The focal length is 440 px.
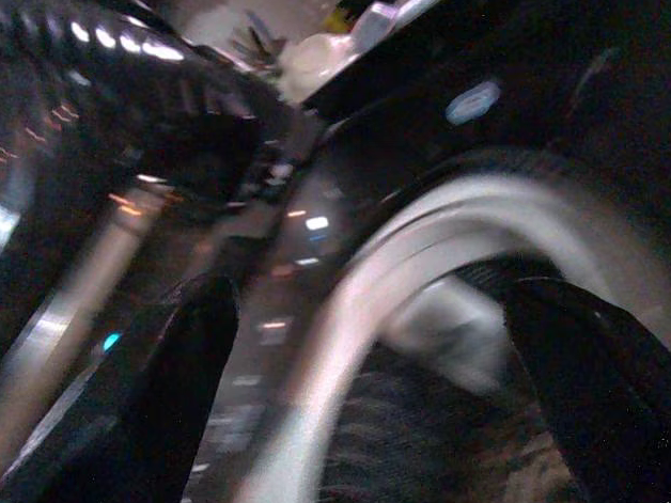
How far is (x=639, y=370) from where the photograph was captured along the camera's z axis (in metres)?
0.064

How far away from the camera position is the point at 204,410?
0.274ft

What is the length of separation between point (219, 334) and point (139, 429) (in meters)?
0.031

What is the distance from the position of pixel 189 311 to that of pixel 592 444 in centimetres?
7.4

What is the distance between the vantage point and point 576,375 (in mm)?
77

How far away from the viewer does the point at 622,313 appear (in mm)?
76

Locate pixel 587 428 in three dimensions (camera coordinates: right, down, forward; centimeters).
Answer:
(4.4, 3.1, 7.5)

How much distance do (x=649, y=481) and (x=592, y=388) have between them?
0.050 ft

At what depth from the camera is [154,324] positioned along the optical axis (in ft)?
0.236

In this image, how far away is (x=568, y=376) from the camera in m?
0.080

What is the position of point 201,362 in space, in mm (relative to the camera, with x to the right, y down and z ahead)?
(-25, 21, 82)

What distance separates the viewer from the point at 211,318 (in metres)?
0.087

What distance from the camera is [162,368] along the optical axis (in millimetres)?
67

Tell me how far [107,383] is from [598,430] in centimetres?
7.8

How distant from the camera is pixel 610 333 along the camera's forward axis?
70mm

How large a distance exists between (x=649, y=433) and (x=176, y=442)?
0.072 meters

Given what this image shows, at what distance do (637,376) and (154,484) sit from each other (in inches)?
2.91

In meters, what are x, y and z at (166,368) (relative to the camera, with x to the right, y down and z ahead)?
(-0.027, 0.019, 0.068)
